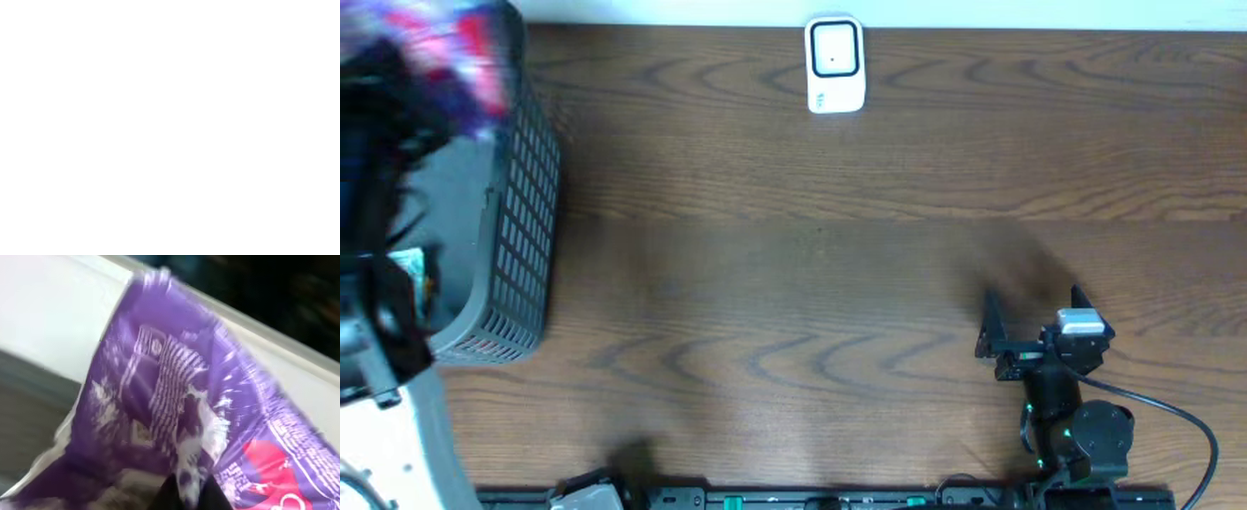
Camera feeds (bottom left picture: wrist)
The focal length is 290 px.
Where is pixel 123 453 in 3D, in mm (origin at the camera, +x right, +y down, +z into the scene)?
(-16, 25, 101)

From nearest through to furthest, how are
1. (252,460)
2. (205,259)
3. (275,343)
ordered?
(252,460), (275,343), (205,259)

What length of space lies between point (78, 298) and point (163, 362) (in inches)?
20.91

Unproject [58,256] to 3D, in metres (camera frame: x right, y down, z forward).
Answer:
(-0.203, -0.229, 0.539)

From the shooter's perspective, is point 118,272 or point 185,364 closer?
point 185,364

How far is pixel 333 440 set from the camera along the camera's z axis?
1.910 ft

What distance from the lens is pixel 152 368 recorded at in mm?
97

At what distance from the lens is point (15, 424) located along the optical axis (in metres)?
0.450

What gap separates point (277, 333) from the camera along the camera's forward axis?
1.738 feet

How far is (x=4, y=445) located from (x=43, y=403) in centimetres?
11.5

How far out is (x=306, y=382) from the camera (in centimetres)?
53.3

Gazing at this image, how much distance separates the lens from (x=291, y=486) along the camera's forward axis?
0.299 feet

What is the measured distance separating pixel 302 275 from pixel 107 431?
0.577 m

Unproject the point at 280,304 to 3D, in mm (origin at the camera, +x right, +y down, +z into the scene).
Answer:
(229, -163, 584)

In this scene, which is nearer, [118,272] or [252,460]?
[252,460]

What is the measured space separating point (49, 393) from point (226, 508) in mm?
394

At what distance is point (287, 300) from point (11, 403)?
0.535 m

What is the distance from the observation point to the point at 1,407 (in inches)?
17.21

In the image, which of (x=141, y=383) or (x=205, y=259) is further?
(x=205, y=259)

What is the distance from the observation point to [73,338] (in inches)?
24.53

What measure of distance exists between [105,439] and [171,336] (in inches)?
1.67

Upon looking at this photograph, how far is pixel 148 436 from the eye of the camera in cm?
9.7

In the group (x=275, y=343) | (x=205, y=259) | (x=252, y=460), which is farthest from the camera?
(x=205, y=259)
